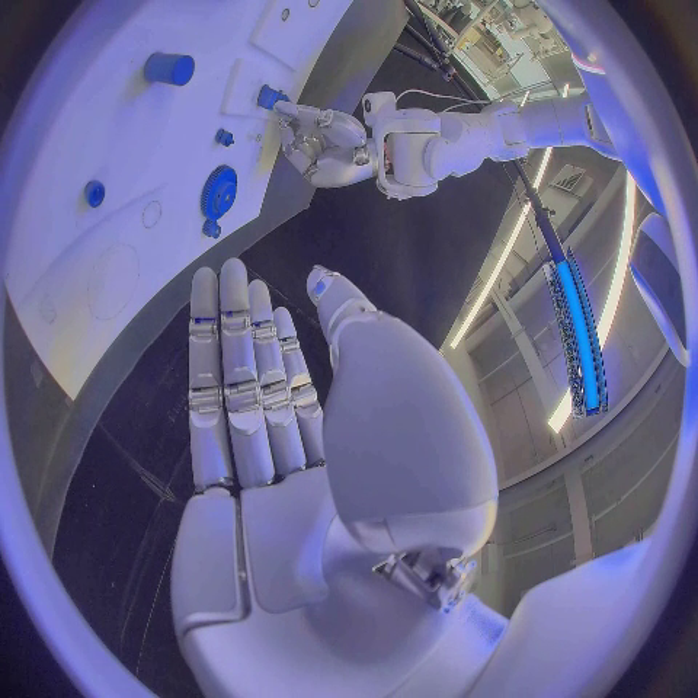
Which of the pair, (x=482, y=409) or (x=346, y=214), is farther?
(x=482, y=409)

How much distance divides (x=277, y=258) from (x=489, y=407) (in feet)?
9.95

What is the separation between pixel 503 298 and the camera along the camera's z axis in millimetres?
2105

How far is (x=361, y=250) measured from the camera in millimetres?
969

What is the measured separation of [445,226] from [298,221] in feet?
2.64

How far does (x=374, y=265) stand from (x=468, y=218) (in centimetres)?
64.7

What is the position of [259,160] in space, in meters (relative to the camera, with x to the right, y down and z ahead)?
(-0.129, -0.235, 0.237)

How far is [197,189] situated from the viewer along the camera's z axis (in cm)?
15.4

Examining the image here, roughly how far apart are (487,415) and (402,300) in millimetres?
2243

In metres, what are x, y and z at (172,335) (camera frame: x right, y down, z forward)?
(-0.637, -0.038, 0.571)

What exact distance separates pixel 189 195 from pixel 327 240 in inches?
33.37

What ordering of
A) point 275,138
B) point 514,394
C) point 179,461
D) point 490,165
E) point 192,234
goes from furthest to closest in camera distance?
point 514,394
point 490,165
point 179,461
point 275,138
point 192,234

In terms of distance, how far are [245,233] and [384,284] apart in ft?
2.71

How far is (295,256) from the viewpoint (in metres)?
0.94

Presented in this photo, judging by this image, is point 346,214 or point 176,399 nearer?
point 176,399

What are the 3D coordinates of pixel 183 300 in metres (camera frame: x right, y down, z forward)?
(-0.236, -0.057, 0.233)

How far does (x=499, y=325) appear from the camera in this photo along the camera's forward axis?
231.5cm

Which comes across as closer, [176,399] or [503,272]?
[176,399]

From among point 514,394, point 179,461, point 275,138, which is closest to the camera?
point 275,138

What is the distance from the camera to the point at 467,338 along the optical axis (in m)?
2.54

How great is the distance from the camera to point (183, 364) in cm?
57.2

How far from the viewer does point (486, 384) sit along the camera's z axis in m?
2.42

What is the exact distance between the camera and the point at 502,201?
88.8cm
